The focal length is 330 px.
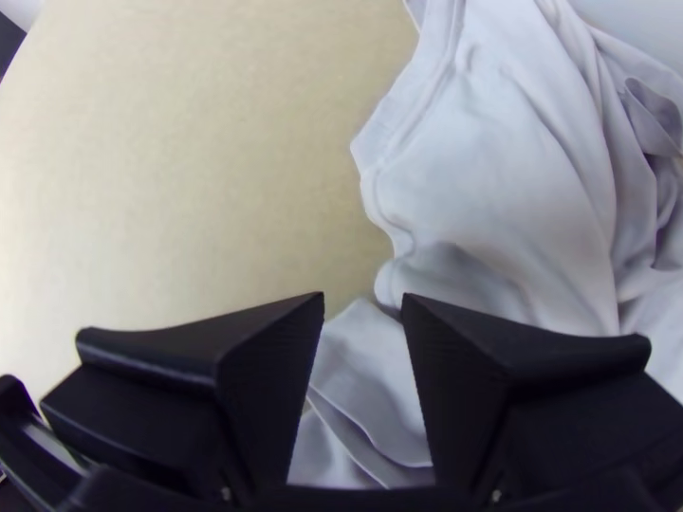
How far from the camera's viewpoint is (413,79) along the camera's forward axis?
6.56 inches

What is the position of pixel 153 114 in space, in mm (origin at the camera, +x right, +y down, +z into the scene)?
(-138, -97, 190)

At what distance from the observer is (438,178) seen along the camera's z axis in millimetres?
141

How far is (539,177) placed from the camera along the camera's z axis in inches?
4.90

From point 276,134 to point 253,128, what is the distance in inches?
0.63

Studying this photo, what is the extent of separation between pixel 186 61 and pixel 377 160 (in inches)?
6.56

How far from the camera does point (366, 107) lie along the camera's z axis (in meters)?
0.18

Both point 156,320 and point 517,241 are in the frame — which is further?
point 156,320

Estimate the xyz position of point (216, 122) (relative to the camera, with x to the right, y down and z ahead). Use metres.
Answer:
(-0.082, -0.083, 0.187)

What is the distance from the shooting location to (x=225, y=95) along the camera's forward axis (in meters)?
0.19

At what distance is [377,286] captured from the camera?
158mm

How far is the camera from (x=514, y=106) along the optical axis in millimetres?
130

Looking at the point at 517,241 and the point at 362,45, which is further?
the point at 362,45

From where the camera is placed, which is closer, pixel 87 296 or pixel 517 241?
pixel 517 241

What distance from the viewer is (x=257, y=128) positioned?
185 millimetres

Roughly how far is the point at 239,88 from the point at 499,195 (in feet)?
0.56

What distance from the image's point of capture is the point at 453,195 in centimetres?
13.8

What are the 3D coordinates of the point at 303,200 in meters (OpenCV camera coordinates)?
(-0.022, -0.031, 0.183)

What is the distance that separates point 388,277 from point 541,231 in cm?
7.3

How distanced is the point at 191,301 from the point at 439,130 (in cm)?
17.1

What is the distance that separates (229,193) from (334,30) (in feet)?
0.43
